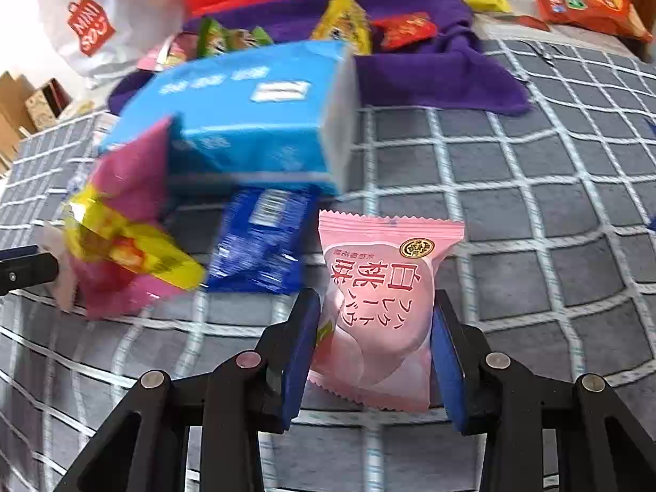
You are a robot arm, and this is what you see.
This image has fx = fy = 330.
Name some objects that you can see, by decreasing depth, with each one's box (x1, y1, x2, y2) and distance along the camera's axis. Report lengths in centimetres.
red snack packet: [371, 12, 438, 51]; 25.8 cm
purple cloth: [107, 69, 155, 115]; 25.1 cm
green snack packet: [227, 26, 275, 51]; 24.9 cm
green snack packet: [197, 17, 230, 58]; 23.3 cm
blue snack packet: [203, 187, 316, 294]; 14.3 cm
blue box: [100, 40, 359, 195]; 13.8 cm

